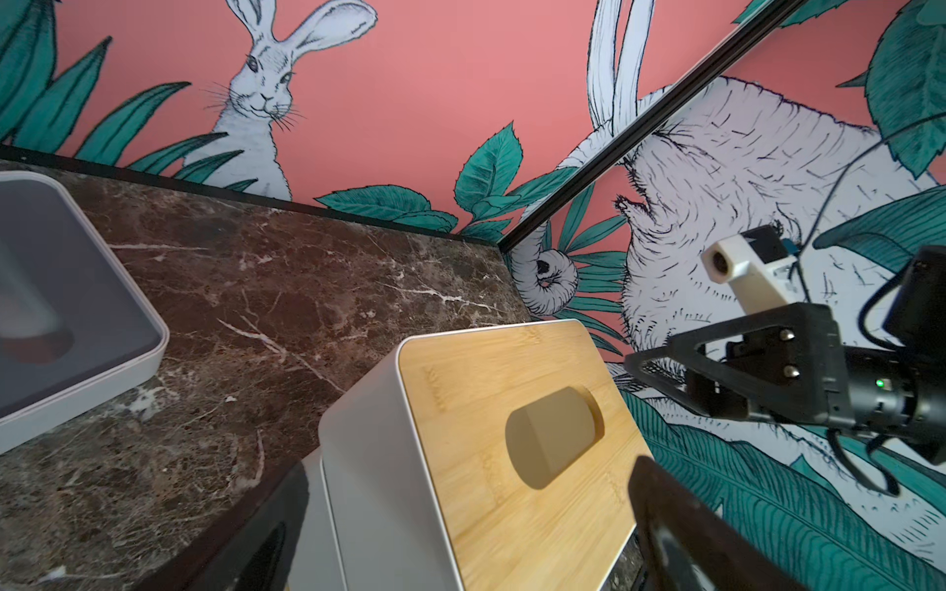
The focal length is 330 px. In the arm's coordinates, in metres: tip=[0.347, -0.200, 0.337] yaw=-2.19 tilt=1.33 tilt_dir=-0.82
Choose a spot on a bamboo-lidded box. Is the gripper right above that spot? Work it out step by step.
Bamboo-lidded box: pixel (484, 444)
Spot straight below the gripper: (209, 583)
Error right in the picture ≈ 0.039 m
Error up in the picture ≈ 0.028 m
Picture right, in the arm's axes = (cos(yaw), sin(yaw)) = (cos(-2.19), sin(-2.19)) = (-0.580, -0.814)
Picture up, in the arm's axes = (-sin(yaw), cos(yaw)) = (0.814, -0.580)
Move = error right × picture right + error up × picture up = 0.039 × (-0.580, -0.814) + 0.028 × (0.814, -0.580) = (0.000, -0.048) m
Goal = tip + move = (0.347, -0.200) + (0.000, -0.048) = (0.347, -0.248) m
Distance to move = √(0.000² + (-0.048)²) = 0.048 m
Lined up (within 0.02 m)? 0.048 ≥ 0.02, so no
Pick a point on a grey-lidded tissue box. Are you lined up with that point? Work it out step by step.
Grey-lidded tissue box: pixel (84, 331)
Spot straight below the gripper: (209, 583)
Error right in the picture ≈ -0.160 m
Error up in the picture ≈ 0.124 m
Picture right, in the arm's axes = (cos(yaw), sin(yaw)) = (cos(-2.19), sin(-2.19)) = (-0.580, -0.814)
Picture up, in the arm's axes = (-sin(yaw), cos(yaw)) = (0.814, -0.580)
Move = error right × picture right + error up × picture up = -0.160 × (-0.580, -0.814) + 0.124 × (0.814, -0.580) = (0.194, 0.058) m
Goal = tip + move = (0.347, -0.200) + (0.194, 0.058) = (0.541, -0.142) m
Distance to move = √(0.194² + 0.058²) = 0.202 m
Lined up (within 0.02 m)? 0.202 ≥ 0.02, so no
